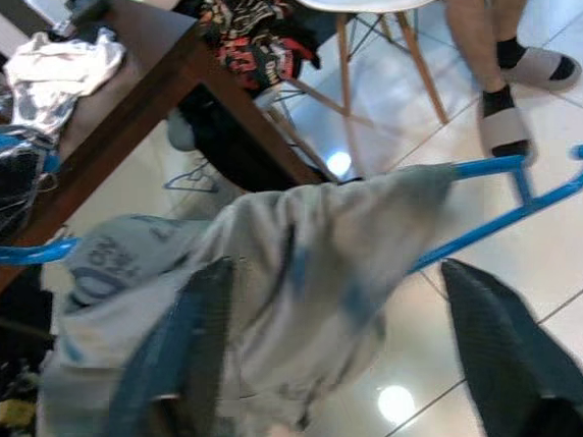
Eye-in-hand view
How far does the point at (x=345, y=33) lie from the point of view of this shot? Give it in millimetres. 1074mm
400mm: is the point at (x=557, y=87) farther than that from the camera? Yes
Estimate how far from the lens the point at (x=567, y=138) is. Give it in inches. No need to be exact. 35in
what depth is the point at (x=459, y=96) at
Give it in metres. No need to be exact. 1.09m
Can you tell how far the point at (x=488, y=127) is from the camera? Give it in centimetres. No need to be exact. 92cm
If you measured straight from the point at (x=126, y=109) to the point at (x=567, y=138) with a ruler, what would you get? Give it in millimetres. 896mm
